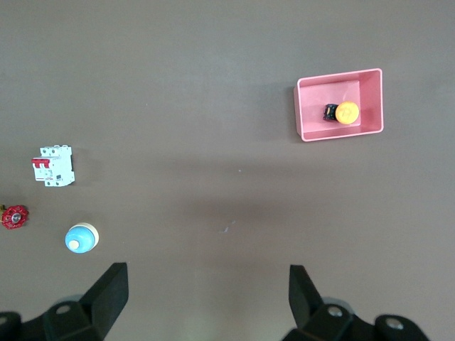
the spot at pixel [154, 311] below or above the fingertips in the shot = below
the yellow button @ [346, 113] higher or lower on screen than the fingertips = higher
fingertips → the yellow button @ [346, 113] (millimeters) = 401
